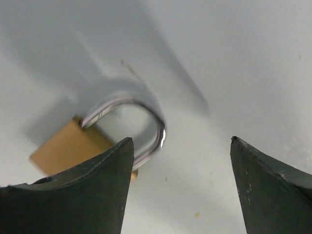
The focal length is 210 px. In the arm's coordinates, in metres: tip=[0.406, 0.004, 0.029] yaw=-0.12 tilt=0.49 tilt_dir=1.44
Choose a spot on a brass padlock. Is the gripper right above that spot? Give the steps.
Brass padlock: at (65, 146)
Going straight down, the gripper lands at: (182, 131)
Gap right in the image ≈ -0.084 m
Gap up in the image ≈ -0.003 m
Image right, in the arm's axes = (cos(yaw), sin(yaw)) = (cos(-0.12), sin(-0.12)) = (0.993, -0.120)
Image up, in the arm's axes = (-sin(yaw), cos(yaw)) = (0.120, 0.993)
Move = gap right × image right + gap up × image up = -0.084 × (0.993, -0.120) + (-0.003) × (0.120, 0.993) = (-0.084, 0.007) m
Goal = tip + move = (0.406, 0.004) + (-0.084, 0.007) = (0.322, 0.011) m
Distance to move = √((-0.084)² + 0.007²) = 0.084 m
Lined up (within 0.02 m)? 0.084 ≥ 0.02, so no
